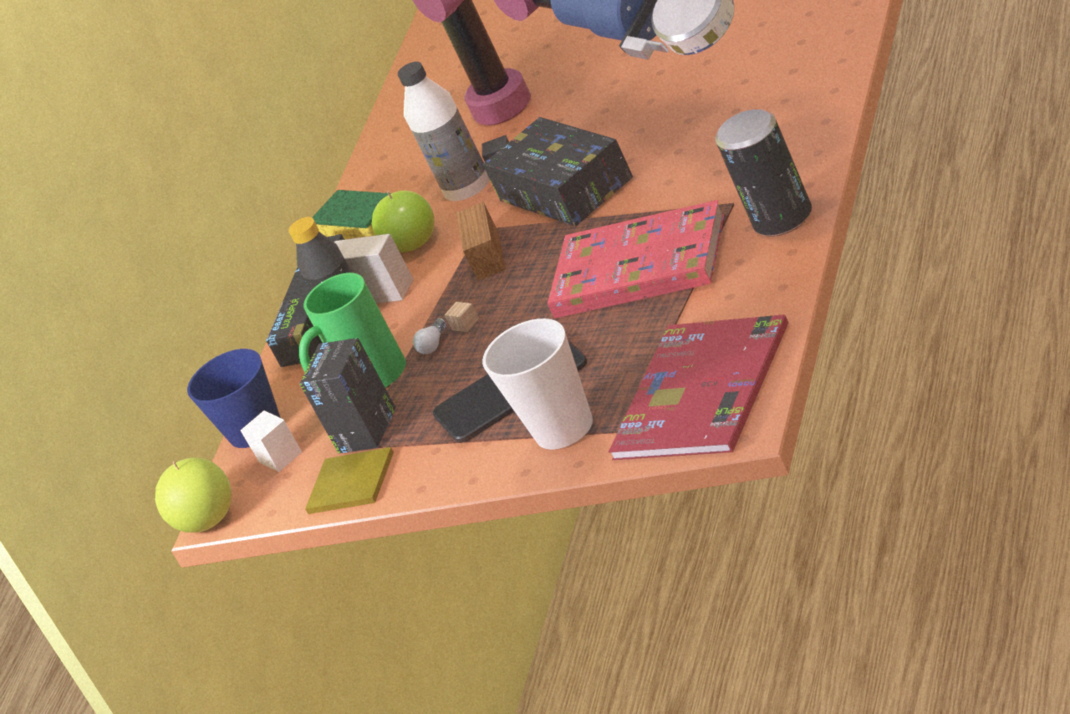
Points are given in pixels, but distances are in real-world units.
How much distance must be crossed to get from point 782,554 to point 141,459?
1.160 m

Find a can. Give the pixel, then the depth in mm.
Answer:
(763, 172), 3097 mm

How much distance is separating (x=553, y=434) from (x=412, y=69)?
0.587 meters

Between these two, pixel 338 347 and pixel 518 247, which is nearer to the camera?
pixel 338 347

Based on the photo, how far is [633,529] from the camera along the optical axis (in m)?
4.449

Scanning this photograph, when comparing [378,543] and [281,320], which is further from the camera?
[378,543]

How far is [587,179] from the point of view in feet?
10.844

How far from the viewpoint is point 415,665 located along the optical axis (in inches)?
156.56

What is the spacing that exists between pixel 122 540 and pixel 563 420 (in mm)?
652

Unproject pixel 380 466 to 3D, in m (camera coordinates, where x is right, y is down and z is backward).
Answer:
(-0.158, 0.112, -3.086)

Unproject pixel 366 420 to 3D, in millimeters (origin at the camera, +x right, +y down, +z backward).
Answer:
(-173, 66, -3110)

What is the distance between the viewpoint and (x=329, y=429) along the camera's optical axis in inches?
122.99

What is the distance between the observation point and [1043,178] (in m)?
4.741

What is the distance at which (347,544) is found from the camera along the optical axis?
12.658 ft

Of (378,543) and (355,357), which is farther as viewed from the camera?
(378,543)

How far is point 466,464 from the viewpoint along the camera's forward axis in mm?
3044

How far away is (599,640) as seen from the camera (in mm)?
4279

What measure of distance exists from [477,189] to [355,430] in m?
0.448
